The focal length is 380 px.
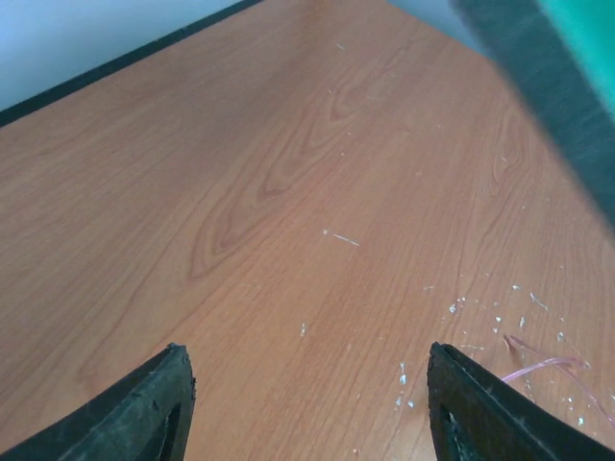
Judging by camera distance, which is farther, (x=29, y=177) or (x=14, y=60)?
(x=14, y=60)

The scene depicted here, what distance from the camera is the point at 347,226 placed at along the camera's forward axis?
33.3cm

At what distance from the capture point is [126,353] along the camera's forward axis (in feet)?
0.753

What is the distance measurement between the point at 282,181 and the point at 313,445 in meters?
0.211

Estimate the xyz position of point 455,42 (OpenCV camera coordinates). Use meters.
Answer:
(0.248, -0.310, 0.610)

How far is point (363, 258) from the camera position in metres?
0.318

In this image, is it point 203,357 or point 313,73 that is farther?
point 313,73

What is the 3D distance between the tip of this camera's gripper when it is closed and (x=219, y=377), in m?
0.162

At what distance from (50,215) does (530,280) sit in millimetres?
411

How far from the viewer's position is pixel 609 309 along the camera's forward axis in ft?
1.189

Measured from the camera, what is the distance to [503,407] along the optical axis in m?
0.063

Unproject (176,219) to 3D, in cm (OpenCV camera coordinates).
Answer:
(-9.9, -0.9, 29.0)

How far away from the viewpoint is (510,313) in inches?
12.89

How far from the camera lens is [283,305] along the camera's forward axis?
27.5 centimetres

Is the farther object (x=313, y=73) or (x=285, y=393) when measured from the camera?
(x=313, y=73)

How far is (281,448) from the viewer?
22.3 centimetres

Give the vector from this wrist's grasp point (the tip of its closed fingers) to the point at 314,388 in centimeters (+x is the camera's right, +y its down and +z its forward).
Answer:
(0.6, 6.9, 15.3)

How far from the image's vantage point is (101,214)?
0.905 feet

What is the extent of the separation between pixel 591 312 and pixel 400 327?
209mm

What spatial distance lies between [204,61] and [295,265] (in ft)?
0.855

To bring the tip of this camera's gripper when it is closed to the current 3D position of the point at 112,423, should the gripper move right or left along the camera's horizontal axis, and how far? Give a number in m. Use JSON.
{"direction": "left", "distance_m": 0.033}

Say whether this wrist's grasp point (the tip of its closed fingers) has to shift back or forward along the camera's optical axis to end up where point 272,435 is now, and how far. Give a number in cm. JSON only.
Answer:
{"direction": "forward", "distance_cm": 13.1}

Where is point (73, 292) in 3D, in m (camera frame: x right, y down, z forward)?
(-0.149, 0.039, 0.241)

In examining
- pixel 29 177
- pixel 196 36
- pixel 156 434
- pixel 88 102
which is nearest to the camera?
pixel 156 434

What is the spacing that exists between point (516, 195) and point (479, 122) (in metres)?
0.123

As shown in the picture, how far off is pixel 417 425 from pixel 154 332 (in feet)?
0.610

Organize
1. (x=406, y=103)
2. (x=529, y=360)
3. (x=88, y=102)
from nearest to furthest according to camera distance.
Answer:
(x=529, y=360)
(x=88, y=102)
(x=406, y=103)
